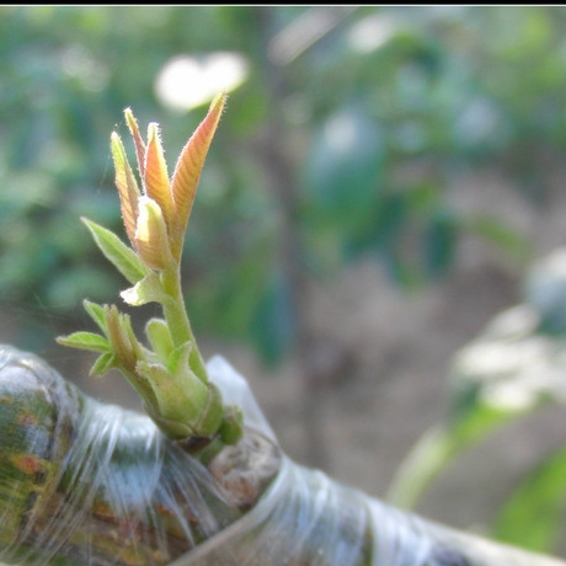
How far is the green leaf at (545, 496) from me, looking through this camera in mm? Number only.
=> 350
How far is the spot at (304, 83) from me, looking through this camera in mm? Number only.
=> 433
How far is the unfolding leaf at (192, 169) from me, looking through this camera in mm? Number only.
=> 137
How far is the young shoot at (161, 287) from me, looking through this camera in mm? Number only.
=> 139
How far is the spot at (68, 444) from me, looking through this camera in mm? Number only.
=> 148
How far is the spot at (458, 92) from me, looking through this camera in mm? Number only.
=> 518
